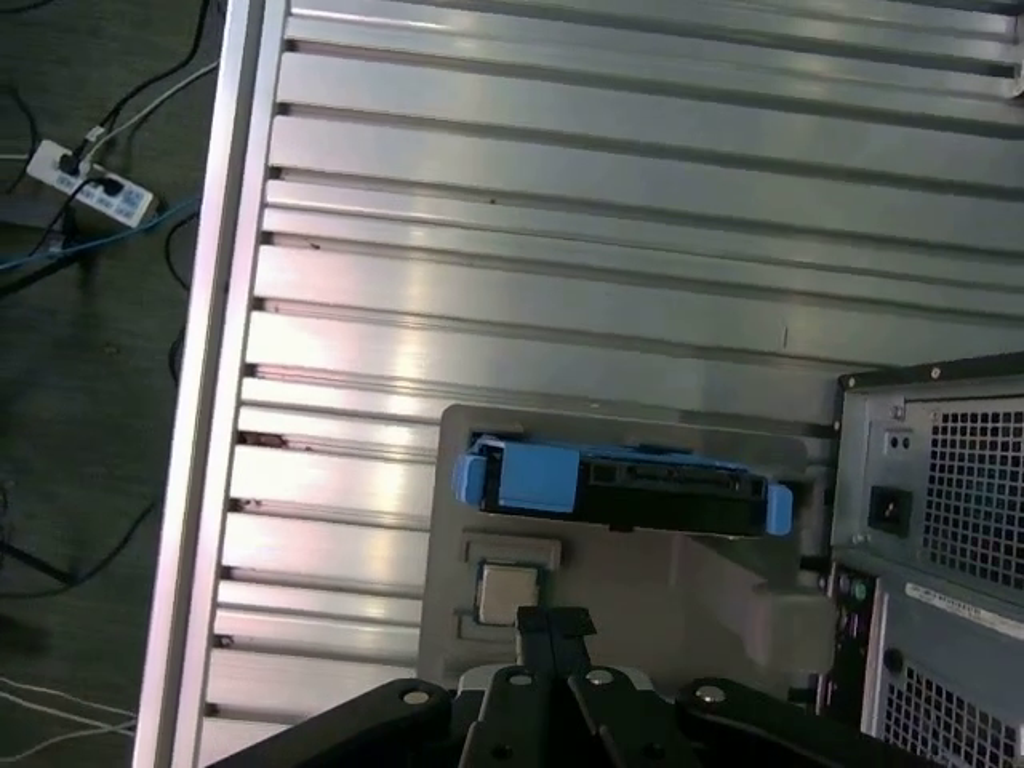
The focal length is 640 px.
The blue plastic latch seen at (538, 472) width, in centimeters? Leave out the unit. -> 2.6
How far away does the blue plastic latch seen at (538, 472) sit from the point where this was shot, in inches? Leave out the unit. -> 8.6
